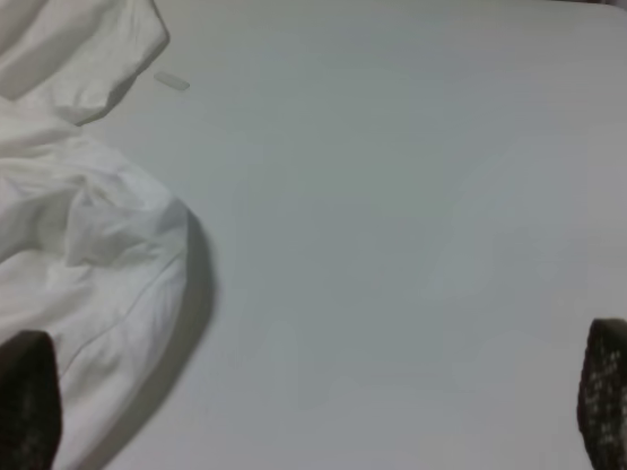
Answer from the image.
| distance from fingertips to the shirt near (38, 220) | 340 millimeters |
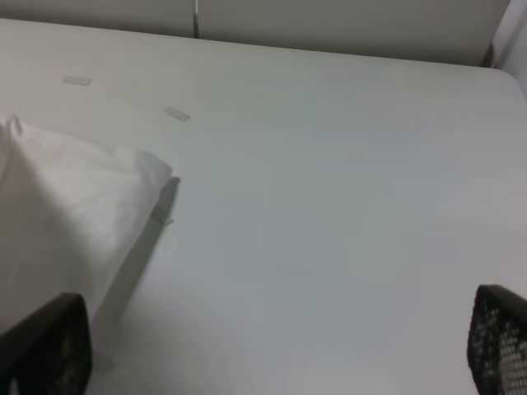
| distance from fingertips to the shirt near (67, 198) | 352 millimeters |
